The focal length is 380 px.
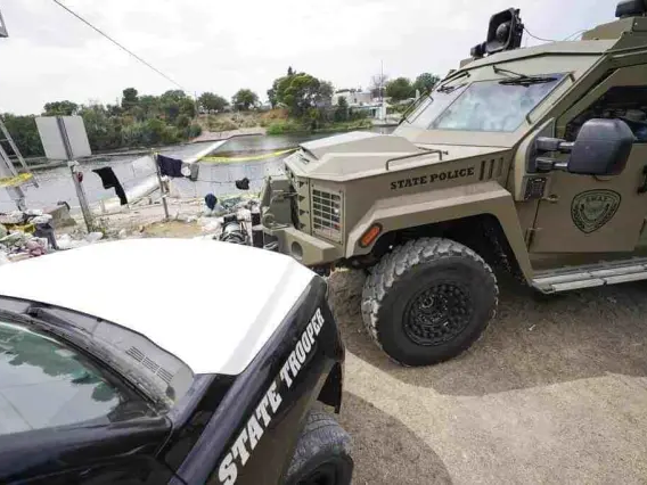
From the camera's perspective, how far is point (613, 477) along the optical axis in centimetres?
208

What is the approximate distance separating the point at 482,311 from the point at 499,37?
3002 millimetres

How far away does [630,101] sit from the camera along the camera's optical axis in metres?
2.97

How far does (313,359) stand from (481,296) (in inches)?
71.4

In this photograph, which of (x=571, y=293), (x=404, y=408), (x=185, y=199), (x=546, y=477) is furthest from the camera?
(x=185, y=199)

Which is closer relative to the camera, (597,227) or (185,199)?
(597,227)

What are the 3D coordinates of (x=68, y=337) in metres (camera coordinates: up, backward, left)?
(-0.32, -1.25, 0.85)

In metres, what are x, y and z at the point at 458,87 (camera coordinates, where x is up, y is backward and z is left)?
(1.52, -3.68, -1.32)

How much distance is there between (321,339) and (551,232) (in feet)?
7.91

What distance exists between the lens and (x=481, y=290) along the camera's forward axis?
282 cm

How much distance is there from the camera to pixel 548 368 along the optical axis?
291 centimetres

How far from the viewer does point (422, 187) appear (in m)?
2.71

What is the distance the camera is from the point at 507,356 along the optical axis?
3042mm

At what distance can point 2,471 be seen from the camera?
0.72 meters

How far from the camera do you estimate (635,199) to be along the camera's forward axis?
3060mm

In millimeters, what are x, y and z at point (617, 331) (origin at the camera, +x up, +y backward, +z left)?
(-786, -3315, -2591)

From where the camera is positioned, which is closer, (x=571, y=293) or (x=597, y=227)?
(x=597, y=227)

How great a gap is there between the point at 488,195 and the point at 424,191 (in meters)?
0.45

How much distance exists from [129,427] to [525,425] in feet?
7.98

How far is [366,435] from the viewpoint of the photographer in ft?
7.83

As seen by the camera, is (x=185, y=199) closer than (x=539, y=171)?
No

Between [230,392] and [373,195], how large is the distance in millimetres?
1817

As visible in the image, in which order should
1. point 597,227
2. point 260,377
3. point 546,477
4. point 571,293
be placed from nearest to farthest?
point 260,377, point 546,477, point 597,227, point 571,293
